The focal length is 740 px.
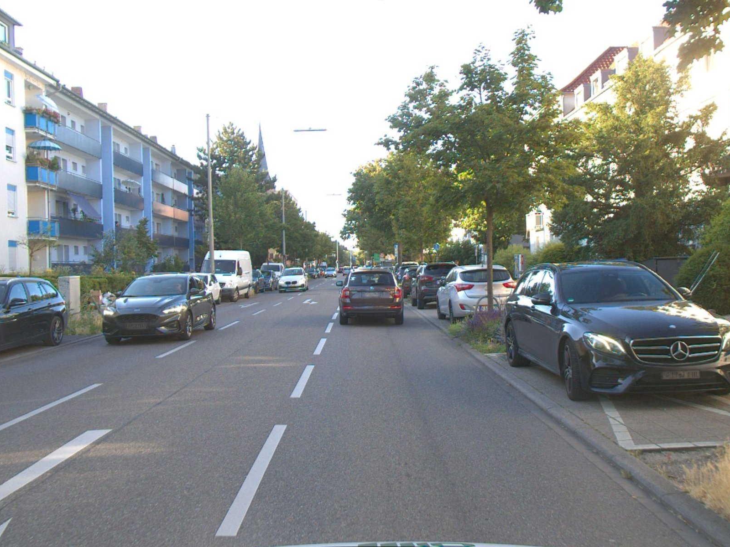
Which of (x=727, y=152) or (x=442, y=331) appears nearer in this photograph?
(x=442, y=331)

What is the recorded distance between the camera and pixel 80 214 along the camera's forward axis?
52255 millimetres

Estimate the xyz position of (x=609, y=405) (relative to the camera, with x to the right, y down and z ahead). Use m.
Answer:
(2.55, 1.31, 7.65)

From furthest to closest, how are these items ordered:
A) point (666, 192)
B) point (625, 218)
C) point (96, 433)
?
point (625, 218) → point (666, 192) → point (96, 433)

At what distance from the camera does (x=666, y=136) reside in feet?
83.3

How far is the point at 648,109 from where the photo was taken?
24.7 metres

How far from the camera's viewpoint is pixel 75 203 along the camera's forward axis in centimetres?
5136

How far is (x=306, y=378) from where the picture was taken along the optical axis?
33.8 feet

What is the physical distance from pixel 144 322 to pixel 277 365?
553 cm

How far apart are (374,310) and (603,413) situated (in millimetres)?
11475

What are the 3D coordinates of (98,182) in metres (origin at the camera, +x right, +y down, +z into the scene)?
(-19.26, -6.28, 53.51)

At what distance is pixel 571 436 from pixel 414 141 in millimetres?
10585

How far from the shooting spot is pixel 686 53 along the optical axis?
6.00 metres

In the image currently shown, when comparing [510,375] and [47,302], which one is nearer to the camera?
[510,375]

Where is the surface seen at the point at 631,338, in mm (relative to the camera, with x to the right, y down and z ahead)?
(2752, 637, 7554)

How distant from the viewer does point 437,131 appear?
15.4 m

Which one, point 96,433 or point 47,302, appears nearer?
point 96,433

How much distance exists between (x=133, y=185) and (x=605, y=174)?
151ft

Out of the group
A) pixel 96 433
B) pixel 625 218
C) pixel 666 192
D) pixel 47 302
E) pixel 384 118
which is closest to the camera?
pixel 96 433

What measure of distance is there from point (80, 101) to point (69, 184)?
17.8ft

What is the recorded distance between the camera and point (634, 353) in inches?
296

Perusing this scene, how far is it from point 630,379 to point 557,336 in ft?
4.35

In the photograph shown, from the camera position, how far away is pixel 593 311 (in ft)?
27.1
